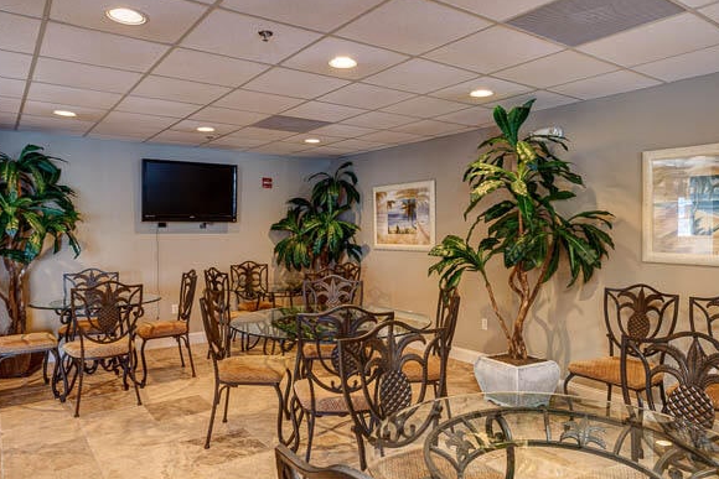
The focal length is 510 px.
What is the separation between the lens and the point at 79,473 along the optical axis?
9.82 feet

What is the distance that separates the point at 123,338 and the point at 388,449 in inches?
119

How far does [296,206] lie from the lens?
7.14 metres

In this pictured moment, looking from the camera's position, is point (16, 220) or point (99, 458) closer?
point (99, 458)

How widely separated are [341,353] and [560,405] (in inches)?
43.9

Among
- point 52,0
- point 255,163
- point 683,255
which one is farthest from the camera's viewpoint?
point 255,163

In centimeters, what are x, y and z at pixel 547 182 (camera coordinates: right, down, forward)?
(150, -46, 407)

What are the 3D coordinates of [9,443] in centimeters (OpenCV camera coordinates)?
(-235, 137, 341)

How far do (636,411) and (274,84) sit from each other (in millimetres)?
2926

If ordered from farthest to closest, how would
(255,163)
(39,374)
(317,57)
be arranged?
1. (255,163)
2. (39,374)
3. (317,57)

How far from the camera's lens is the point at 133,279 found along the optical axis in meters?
5.97

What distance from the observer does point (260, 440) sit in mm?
3455

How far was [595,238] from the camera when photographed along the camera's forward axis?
3888 millimetres

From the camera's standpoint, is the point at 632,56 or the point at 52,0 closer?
the point at 52,0

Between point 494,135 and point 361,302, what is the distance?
2.72 meters

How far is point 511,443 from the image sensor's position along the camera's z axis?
7.22 feet

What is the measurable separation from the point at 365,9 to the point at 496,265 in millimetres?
3304

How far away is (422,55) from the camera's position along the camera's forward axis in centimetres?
298

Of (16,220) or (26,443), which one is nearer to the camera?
(26,443)

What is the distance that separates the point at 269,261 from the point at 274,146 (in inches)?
64.9

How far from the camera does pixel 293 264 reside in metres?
6.69

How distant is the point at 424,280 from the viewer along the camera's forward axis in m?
5.93

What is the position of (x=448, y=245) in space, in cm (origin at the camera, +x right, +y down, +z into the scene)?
(73, 5, 420)
